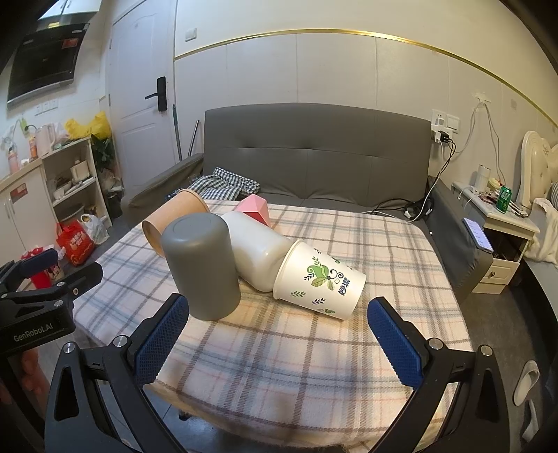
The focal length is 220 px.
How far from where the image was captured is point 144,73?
0.99m

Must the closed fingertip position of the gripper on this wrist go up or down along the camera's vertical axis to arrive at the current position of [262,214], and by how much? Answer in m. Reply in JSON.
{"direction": "up", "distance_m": 0.064}

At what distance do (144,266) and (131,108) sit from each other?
1.67 m

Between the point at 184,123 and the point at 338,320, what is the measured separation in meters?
1.40

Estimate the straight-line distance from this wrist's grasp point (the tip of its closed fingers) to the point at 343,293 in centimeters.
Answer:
8.5

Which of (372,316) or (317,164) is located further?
(317,164)

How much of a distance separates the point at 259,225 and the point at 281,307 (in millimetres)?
101

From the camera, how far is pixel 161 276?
0.27 meters

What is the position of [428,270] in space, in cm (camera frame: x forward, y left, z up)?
(27.0, -23.1, -5.6)

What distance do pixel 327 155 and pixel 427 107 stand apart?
1.974ft

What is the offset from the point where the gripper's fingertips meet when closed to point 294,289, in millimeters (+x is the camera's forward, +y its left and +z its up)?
(71, -14, -17)

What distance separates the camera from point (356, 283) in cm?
19.1

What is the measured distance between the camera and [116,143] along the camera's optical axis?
4.575 ft

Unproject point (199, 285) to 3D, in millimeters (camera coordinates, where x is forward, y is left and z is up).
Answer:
(188, 75, -48)

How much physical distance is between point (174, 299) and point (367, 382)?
0.17m

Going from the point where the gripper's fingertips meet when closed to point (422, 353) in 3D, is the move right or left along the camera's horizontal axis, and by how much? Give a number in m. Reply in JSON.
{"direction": "right", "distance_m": 0.051}

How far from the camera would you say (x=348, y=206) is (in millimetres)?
909

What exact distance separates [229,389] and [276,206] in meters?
0.37

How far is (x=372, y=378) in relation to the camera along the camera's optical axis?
5.94 inches

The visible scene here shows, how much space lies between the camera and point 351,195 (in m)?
0.93

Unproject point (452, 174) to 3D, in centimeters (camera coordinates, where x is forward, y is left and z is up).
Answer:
(83.9, -92.8, 32.0)

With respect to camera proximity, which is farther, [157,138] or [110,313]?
[157,138]

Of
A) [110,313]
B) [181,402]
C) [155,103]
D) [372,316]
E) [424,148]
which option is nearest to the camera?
[372,316]

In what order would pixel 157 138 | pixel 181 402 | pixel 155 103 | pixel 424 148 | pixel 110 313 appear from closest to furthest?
pixel 181 402
pixel 110 313
pixel 424 148
pixel 155 103
pixel 157 138

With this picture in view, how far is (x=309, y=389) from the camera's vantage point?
0.489 feet

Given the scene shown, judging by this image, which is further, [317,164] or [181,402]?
[317,164]

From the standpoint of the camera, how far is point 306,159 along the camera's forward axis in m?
0.93
